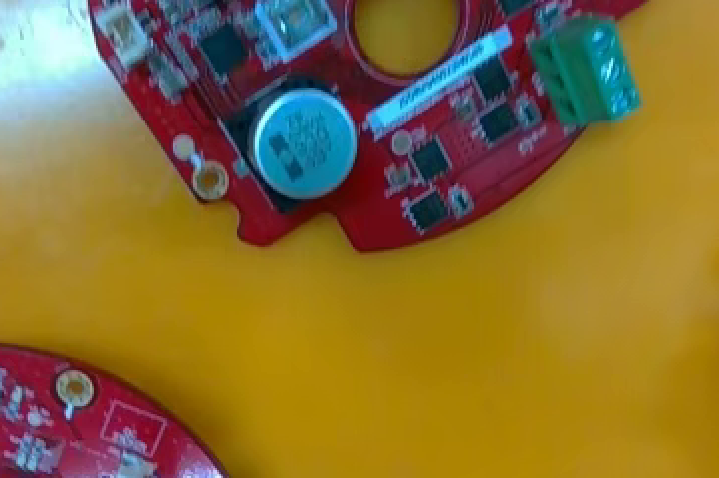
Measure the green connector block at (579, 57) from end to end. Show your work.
True size ≈ 1.7 cm
Opposite edges: (566, 23), (605, 121)
Apparent size = √((605 - 566)² + (121 - 23)²) = 105 px
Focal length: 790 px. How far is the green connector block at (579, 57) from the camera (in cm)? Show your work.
Distance = focal length × true size / apparent size = 790 × 1.7 / 105 = 12.8 cm
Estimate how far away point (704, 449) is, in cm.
15.9
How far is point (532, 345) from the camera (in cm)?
15.0
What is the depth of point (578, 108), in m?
0.130
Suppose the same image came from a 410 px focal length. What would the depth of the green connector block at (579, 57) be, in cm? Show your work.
Distance = focal length × true size / apparent size = 410 × 1.7 / 105 = 6.6 cm
